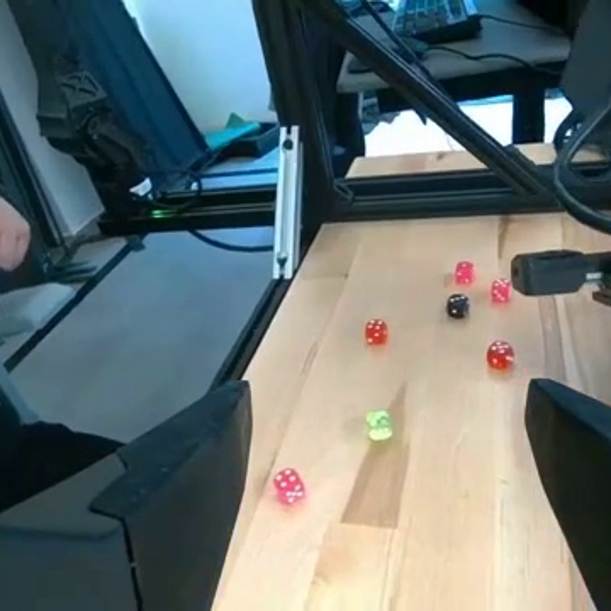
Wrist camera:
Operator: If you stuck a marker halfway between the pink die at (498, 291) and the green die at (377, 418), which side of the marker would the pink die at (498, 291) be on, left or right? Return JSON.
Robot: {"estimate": "right"}
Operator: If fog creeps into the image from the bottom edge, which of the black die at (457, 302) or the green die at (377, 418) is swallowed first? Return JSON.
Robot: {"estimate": "the green die"}
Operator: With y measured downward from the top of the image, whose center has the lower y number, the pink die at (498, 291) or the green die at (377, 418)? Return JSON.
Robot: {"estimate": "the pink die"}
